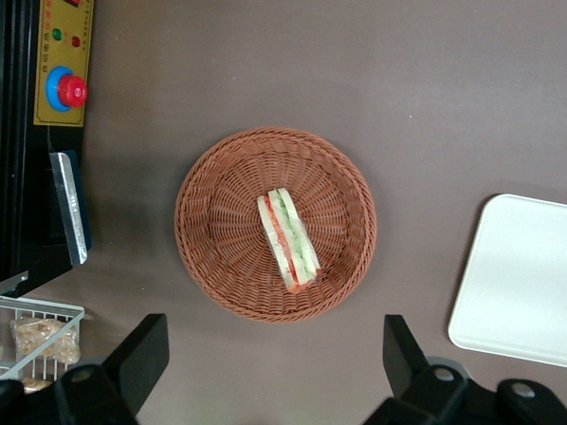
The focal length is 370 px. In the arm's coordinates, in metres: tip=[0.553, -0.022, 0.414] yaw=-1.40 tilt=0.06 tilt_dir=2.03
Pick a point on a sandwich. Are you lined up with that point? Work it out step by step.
Sandwich: at (291, 247)
Where the gripper would land: (311, 188)
Gap right in the picture ≈ -0.025 m
Gap up in the picture ≈ -0.067 m
Picture right, in the arm's axes = (cos(yaw), sin(yaw)) = (cos(-1.40), sin(-1.40)) = (0.170, -0.985)
Picture up, in the arm's axes = (-sin(yaw), cos(yaw)) = (0.985, 0.170)
Move = gap right × picture right + gap up × picture up = -0.025 × (0.170, -0.985) + (-0.067) × (0.985, 0.170) = (-0.070, 0.013) m
New position = tip + move = (0.553, -0.022) + (-0.070, 0.013) = (0.483, -0.009) m
Distance to move = √((-0.070)² + 0.013²) = 0.071 m
Lined up (within 0.02 m)? 0.071 ≥ 0.02, so no
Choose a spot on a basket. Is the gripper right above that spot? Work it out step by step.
Basket: at (222, 242)
Where the gripper would land: (311, 188)
Gap right in the picture ≈ -0.144 m
Gap up in the picture ≈ -0.086 m
Picture right, in the arm's axes = (cos(yaw), sin(yaw)) = (cos(-1.40), sin(-1.40)) = (0.170, -0.985)
Picture up, in the arm's axes = (-sin(yaw), cos(yaw)) = (0.985, 0.170)
Move = gap right × picture right + gap up × picture up = -0.144 × (0.170, -0.985) + (-0.086) × (0.985, 0.170) = (-0.109, 0.127) m
New position = tip + move = (0.553, -0.022) + (-0.109, 0.127) = (0.444, 0.105) m
Distance to move = √((-0.109)² + 0.127²) = 0.167 m
Lined up (within 0.02 m)? 0.167 ≥ 0.02, so no
